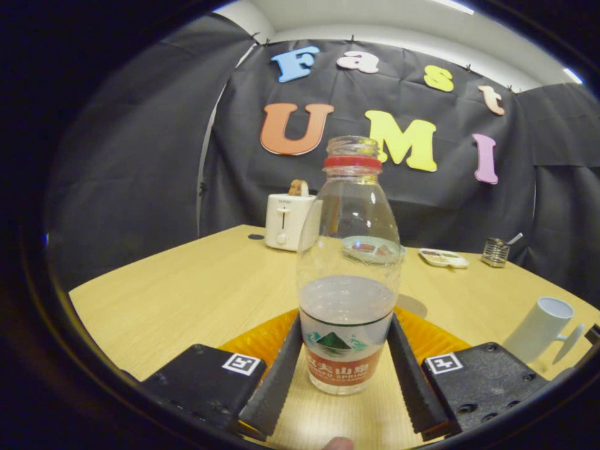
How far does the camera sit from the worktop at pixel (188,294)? 290 millimeters
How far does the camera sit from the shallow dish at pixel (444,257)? 497 millimeters
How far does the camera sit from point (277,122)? 796 millimeters
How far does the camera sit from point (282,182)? 818 millimeters
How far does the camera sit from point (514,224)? 614 millimeters
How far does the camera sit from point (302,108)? 769 millimeters
